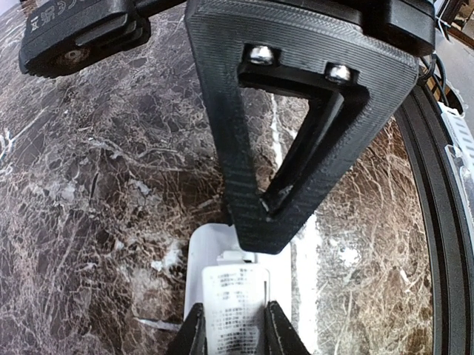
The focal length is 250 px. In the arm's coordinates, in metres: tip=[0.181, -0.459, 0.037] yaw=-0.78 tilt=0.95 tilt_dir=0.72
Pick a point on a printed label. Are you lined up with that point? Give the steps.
Printed label: pixel (233, 303)
Where the gripper would land, going straight down: (236, 312)
Gap right in the image ≈ -0.002 m
Gap up in the image ≈ 0.004 m
Image right, in the arm's axes = (cos(yaw), sin(yaw)) = (cos(-0.78), sin(-0.78)) = (0.711, -0.703)
Image up, in the arm's axes = (-sin(yaw), cos(yaw)) = (0.703, 0.711)
Move = gap right * image right + gap up * image up = -0.002 * (0.711, -0.703) + 0.004 * (0.703, 0.711) = (0.001, 0.004) m
New position = tip + move = (0.181, -0.459) + (0.001, 0.004) = (0.182, -0.455) m
Length of the move = sqrt(0.001^2 + 0.004^2) = 0.004 m
Lined up (within 0.02 m)? 0.004 < 0.02, so yes
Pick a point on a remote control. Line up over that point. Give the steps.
Remote control: pixel (211, 248)
Where the gripper would land, going straight down: (236, 312)
Gap right in the image ≈ -0.011 m
Gap up in the image ≈ 0.030 m
Image right, in the arm's axes = (cos(yaw), sin(yaw)) = (cos(-0.78), sin(-0.78)) = (0.711, -0.703)
Image up, in the arm's axes = (-sin(yaw), cos(yaw)) = (0.703, 0.711)
Move = gap right * image right + gap up * image up = -0.011 * (0.711, -0.703) + 0.030 * (0.703, 0.711) = (0.013, 0.029) m
New position = tip + move = (0.181, -0.459) + (0.013, 0.029) = (0.194, -0.430) m
Length of the move = sqrt(0.013^2 + 0.029^2) = 0.032 m
Lined up already (within 0.02 m)? 0.032 >= 0.02, so no
